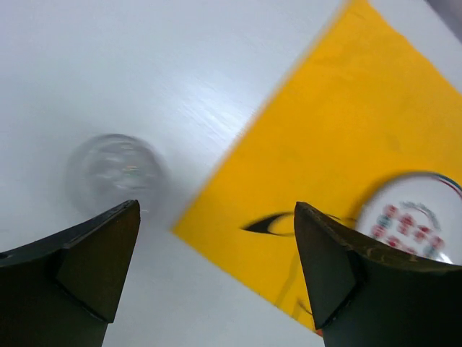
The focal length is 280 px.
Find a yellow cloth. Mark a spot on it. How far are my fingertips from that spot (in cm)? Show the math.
Where the fingertips would meet: at (215, 208), depth ≈ 14.9 cm
Yellow cloth: at (366, 113), depth ≈ 37.8 cm
Ahead = object depth − fingertip depth = 37.8 − 14.9 = 22.9 cm
Right of the fingertips ≈ 19.4 cm
Down from the fingertips ≈ -10.0 cm
Straight-line distance = √(ahead² + right² + down²) = √(22.9² + 19.4² + (-10.0)²) = 31.6 cm
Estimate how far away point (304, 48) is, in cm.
35.6
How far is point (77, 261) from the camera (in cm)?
8.9
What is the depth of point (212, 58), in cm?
33.9
